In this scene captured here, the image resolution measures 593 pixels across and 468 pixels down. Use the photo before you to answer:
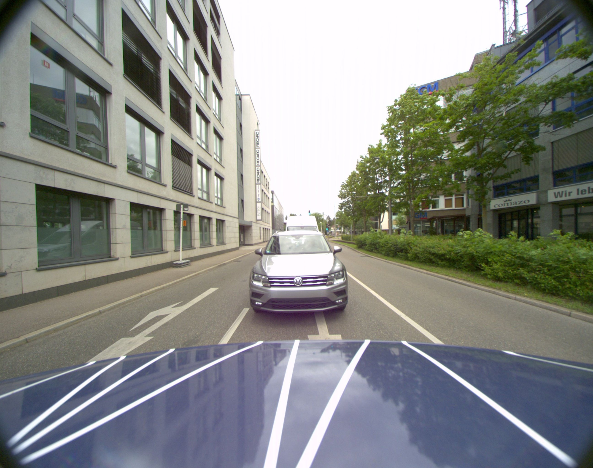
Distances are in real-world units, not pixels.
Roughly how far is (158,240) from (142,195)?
223 cm

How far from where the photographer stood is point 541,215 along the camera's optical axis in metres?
13.1

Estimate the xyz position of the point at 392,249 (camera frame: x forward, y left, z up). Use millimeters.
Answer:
(11812, -5349, -764)

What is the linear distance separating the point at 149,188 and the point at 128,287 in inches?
164

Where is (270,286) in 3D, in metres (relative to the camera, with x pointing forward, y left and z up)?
(3.29, 0.43, -0.80)

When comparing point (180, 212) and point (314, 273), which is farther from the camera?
point (180, 212)

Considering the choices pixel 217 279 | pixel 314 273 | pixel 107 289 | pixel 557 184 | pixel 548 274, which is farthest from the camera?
pixel 557 184

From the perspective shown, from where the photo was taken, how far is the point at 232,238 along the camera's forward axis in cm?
1931

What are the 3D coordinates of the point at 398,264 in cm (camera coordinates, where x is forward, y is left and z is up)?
(1052, -511, -142)

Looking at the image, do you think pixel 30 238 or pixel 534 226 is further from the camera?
pixel 534 226

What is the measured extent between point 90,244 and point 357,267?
33.6 ft

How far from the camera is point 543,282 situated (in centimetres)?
474

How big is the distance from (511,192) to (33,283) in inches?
952

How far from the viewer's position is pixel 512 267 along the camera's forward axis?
18.2 feet

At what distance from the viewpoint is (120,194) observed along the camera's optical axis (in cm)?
724

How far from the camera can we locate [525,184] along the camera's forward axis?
46.3ft

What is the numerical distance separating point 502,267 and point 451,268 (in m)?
1.98

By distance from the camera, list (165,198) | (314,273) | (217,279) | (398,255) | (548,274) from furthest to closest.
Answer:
(398,255)
(165,198)
(217,279)
(548,274)
(314,273)

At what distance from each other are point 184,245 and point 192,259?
0.93 m

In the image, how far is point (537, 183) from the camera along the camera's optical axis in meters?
13.4

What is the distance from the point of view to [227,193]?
1829 cm

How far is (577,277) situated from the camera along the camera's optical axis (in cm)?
415
